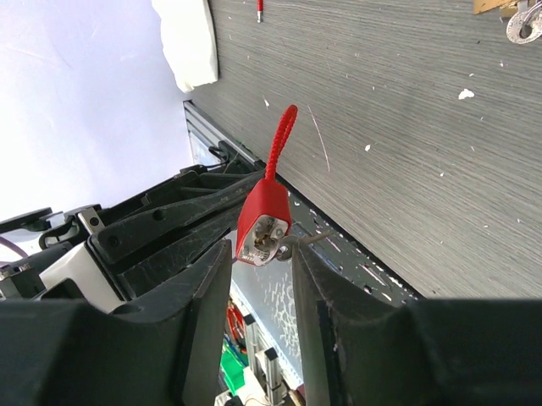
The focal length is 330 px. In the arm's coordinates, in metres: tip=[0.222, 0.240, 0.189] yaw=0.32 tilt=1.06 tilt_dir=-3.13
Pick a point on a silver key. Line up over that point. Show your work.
Silver key: at (517, 23)
Spot straight below the gripper: (274, 241)
Error right in the picture ≈ -0.010 m, ignoring height (the point only appears right of the landing spot because of the viewpoint)
Error up in the picture ≈ 0.079 m
Picture right, in the arm's axes = (cos(yaw), sin(yaw)) = (cos(0.32), sin(0.32)) = (0.949, 0.315)
Picture up, in the arm's axes = (-sin(yaw), cos(yaw)) = (-0.315, 0.949)
Move = error right · picture right + error up · picture up = -0.010 · (0.949, 0.315) + 0.079 · (-0.315, 0.949) = (-0.034, 0.072) m
Goal = tip + move = (0.222, 0.240) + (-0.034, 0.072) = (0.188, 0.312) m
Length of the move = √((-0.034)² + 0.072²) = 0.080 m
Lined up before the move (within 0.02 m)? 0.080 ≥ 0.02, so no
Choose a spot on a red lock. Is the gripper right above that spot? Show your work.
Red lock: at (264, 222)
Spot straight below the gripper: (274, 241)
Error right in the picture ≈ -0.007 m
Error up in the picture ≈ 0.007 m
Picture right, in the arm's axes = (cos(yaw), sin(yaw)) = (cos(0.32), sin(0.32)) = (0.949, 0.315)
Picture up, in the arm's axes = (-sin(yaw), cos(yaw)) = (-0.315, 0.949)
Move = error right · picture right + error up · picture up = -0.007 · (0.949, 0.315) + 0.007 · (-0.315, 0.949) = (-0.009, 0.004) m
Goal = tip + move = (0.222, 0.240) + (-0.009, 0.004) = (0.213, 0.244) m
Length of the move = √((-0.009)² + 0.004²) = 0.010 m
Lined up (within 0.02 m)? 0.010 < 0.02, so yes
